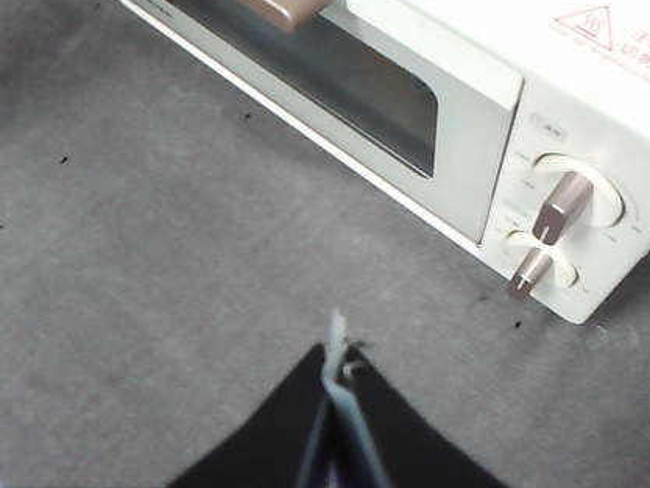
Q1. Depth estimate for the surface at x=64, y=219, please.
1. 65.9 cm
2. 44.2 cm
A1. 2

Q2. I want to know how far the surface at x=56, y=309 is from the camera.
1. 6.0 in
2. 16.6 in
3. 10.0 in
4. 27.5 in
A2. 2

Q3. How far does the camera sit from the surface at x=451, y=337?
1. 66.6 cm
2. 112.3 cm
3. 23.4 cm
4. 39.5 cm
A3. 4

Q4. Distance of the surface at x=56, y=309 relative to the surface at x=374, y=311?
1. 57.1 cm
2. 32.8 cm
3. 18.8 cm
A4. 3

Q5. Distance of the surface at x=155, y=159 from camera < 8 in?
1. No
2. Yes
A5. 1

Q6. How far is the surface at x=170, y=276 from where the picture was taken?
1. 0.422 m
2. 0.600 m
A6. 1

